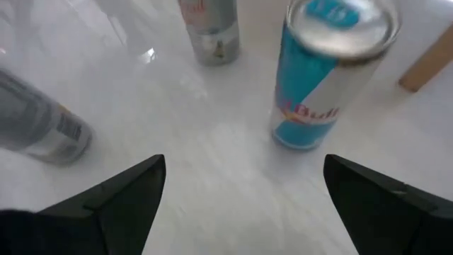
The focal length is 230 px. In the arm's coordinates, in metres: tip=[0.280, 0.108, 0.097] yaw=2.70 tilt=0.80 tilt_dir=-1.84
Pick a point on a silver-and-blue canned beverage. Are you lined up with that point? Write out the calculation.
Silver-and-blue canned beverage: pixel (340, 32)
Going straight down, the gripper lands at: (259, 196)
Gap right in the picture ~ 0.048 m
Gap up in the picture ~ 0.057 m
Picture right, in the arm's axes = (cos(yaw), sin(yaw)) = (cos(2.70), sin(2.70)) = (-0.904, 0.427)
Picture up, in the arm's axes = (-sin(yaw), cos(yaw)) = (-0.427, -0.904)
Move = gap right * picture right + gap up * picture up = 0.048 * (-0.904, 0.427) + 0.057 * (-0.427, -0.904) = (-0.068, -0.031) m
New position = tip + move = (0.280, 0.108) + (-0.068, -0.031) = (0.212, 0.077) m
Length of the move = sqrt((-0.068)**2 + (-0.031)**2) = 0.075 m
Lined up (within 0.02 m)? 0.075 >= 0.02, so no
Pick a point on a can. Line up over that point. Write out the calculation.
Can: pixel (209, 15)
Going straight down, the gripper lands at: (259, 196)
Gap right in the picture ~ -0.032 m
Gap up in the picture ~ 0.151 m
Picture right, in the arm's axes = (cos(yaw), sin(yaw)) = (cos(2.70), sin(2.70)) = (-0.904, 0.427)
Picture up, in the arm's axes = (-sin(yaw), cos(yaw)) = (-0.427, -0.904)
Move = gap right * picture right + gap up * picture up = -0.032 * (-0.904, 0.427) + 0.151 * (-0.427, -0.904) = (-0.036, -0.150) m
New position = tip + move = (0.280, 0.108) + (-0.036, -0.150) = (0.244, -0.042) m
Length of the move = sqrt((-0.036)**2 + (-0.150)**2) = 0.154 m
Lined up to begin with (within 0.02 m)? 0.154 >= 0.02, so no
